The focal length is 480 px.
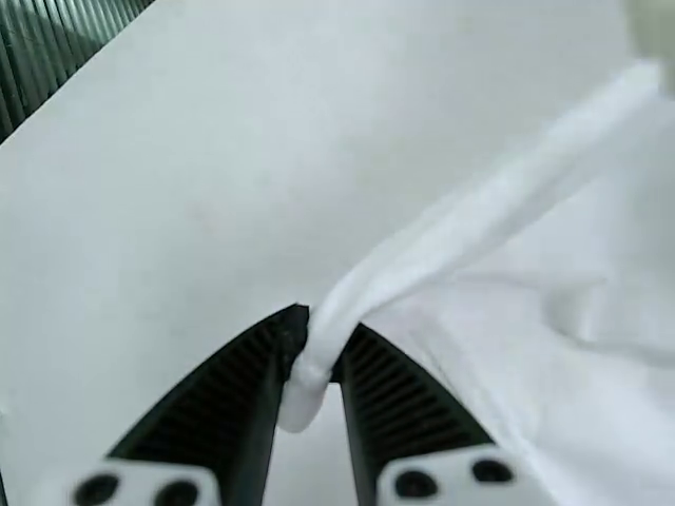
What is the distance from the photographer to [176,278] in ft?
1.169

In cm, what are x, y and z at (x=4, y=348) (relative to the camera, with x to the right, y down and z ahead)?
(-30.9, 8.9, 44.3)

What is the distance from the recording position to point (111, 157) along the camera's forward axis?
1.288ft

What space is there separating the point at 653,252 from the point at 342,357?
0.621ft

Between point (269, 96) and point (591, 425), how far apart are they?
27.4cm

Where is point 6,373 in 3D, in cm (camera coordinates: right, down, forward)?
(-30.5, 11.2, 44.1)

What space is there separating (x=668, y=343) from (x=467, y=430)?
19.3 centimetres

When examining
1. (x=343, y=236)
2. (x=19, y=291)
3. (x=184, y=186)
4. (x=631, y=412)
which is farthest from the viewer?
(x=19, y=291)

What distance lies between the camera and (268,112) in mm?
328

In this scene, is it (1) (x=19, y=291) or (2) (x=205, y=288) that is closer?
(2) (x=205, y=288)

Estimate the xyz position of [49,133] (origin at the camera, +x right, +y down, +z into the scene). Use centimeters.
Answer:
(-25.9, -10.7, 43.0)

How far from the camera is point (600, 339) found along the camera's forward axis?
23.8 centimetres

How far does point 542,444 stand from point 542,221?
112 millimetres

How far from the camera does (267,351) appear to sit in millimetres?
112

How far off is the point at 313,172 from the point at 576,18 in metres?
0.168

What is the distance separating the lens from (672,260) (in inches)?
8.88

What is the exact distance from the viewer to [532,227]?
0.253 meters

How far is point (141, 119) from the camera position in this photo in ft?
1.247

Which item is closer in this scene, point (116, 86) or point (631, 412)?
point (631, 412)

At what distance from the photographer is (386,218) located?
0.287 metres

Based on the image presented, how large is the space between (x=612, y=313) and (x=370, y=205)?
14.1 cm

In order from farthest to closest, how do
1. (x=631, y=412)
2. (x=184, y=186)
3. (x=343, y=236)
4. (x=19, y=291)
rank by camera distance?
(x=19, y=291) > (x=184, y=186) > (x=343, y=236) > (x=631, y=412)

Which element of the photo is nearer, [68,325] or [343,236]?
[343,236]
